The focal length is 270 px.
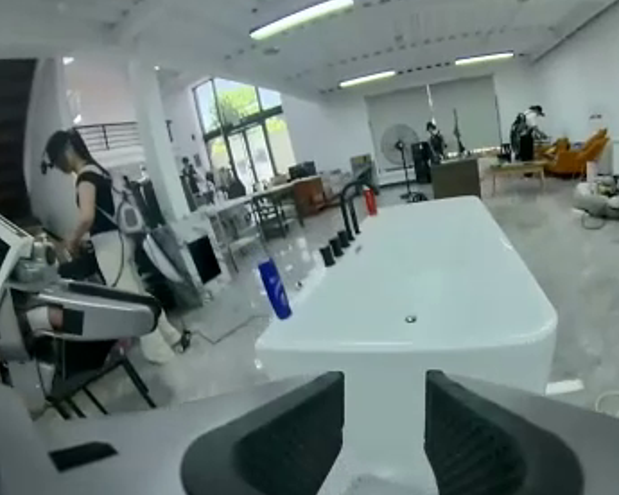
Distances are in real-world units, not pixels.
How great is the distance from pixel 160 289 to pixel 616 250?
13.781ft

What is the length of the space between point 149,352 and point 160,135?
2.20 m

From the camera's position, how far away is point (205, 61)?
3.37 metres

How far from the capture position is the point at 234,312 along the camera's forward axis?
2359mm

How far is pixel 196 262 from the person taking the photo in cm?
273.5

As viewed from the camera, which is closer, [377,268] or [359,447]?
[359,447]

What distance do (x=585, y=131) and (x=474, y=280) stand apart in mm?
5300

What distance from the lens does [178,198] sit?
3049 mm

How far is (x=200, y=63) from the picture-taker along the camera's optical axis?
129.85 inches

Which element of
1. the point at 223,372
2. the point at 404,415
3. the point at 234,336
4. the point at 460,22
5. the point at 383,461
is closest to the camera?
the point at 404,415

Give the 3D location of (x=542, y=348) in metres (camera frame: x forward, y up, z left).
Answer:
(0.390, -0.212, -0.447)

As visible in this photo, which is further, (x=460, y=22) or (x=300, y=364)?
(x=460, y=22)

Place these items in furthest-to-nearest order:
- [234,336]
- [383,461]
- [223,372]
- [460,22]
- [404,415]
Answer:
[460,22] > [234,336] > [223,372] > [383,461] > [404,415]

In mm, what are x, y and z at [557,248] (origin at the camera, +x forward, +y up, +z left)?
(1591, -20, -1959)

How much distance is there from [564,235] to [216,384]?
2.94 metres

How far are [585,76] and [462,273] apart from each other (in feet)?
17.25

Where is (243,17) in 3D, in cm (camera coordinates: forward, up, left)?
(261.8, 258.2, 91.2)

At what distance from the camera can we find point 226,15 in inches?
98.99

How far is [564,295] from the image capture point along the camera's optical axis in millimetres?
1119

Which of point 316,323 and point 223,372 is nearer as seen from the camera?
point 316,323

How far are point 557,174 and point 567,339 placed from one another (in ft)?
16.11

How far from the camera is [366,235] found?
1.39 metres

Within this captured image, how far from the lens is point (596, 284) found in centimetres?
105.4
